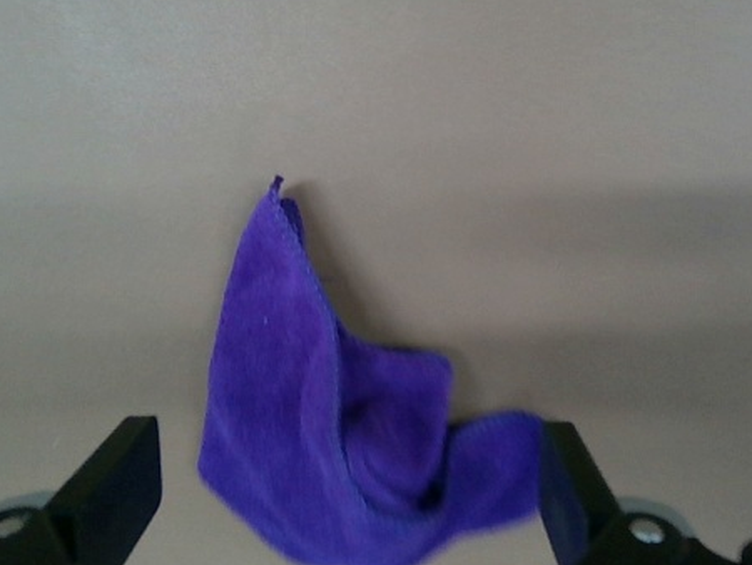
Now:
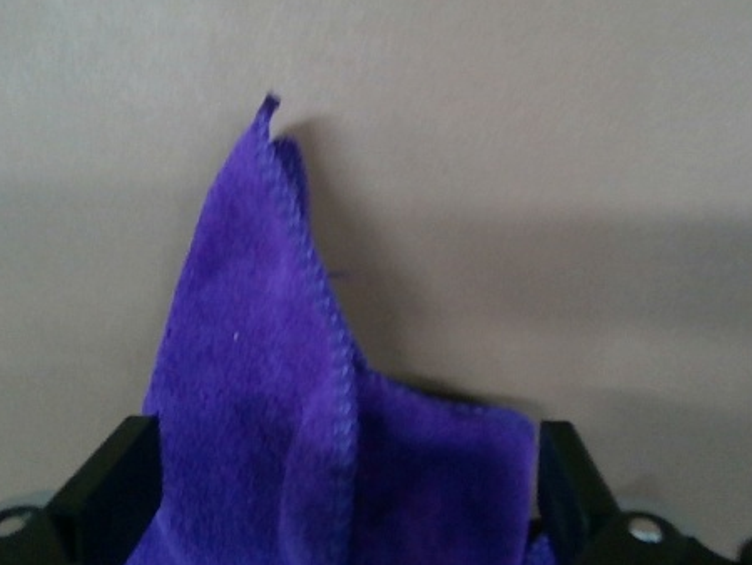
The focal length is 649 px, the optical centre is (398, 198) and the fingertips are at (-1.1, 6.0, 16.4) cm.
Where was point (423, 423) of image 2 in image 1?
[382, 364]
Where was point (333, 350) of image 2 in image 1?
[325, 325]
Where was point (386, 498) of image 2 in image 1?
[361, 402]
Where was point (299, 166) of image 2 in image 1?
[297, 214]
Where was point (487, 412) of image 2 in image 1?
[421, 355]
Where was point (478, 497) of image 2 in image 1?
[415, 403]
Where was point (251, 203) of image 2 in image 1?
[271, 241]
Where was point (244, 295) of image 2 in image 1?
[269, 295]
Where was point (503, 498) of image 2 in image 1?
[430, 404]
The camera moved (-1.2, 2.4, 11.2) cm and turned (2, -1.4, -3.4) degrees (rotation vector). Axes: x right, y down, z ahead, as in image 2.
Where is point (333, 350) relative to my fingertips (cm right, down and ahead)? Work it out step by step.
Same point in image 1: (325, 325)
Lens distortion: small
Without the rotation = (325, 325) rotated by (-2, 1.4, 3.4) degrees = (332, 344)
Disparity in y = 344 - 350 = -6 px, too small to triangulate
Depth by eye ≈ 15.5 cm
Right of the camera = (x - centre x) · depth / focal length = (333 - 398) · 15.5 / 649 = -1.6 cm
Down from the camera = (y - centre y) · depth / focal length = (350 - 198) · 15.5 / 649 = 3.6 cm
Offset = (right, down, depth) - fingertips = (-1.6, 3.6, 15.5) - (-1.1, 6.0, 16.4) = (-0.5, -2.4, -0.9) cm
If I closed now, would that point be between the fingertips? no
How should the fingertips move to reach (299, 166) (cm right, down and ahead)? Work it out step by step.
Same point in image 1: (297, 214)
Lens distortion: small
Without the rotation = (297, 214) rotated by (-2, 1.4, 3.4) degrees = (312, 231)
Disparity in y = 231 - 166 = 65 px
Pixels from centre = 231 - 198 = 33 px
Depth = (focal length · move down - pixels from centre · move ahead) / disparity = (649 · 2.4 - 33 · 11.2) / 65 = (1557.6 - 369.6) / 65 = 1188 / 65 = 18.3 cm
Right of the camera = (x - centre x) · depth / focal length = (299 - 398) · 18.3 / 649 = -2.8 cm
Down from the camera = (y - centre y) · depth / focal length = (166 - 198) · 18.3 / 649 = -0.9 cm
Offset = (right, down, depth) - fingertips = (-2.8, -0.9, 18.3) - (-1.1, 6.0, 16.4) = (-1.7, -6.9, 1.9) cm
If I closed now, would that point be between the fingertips? no
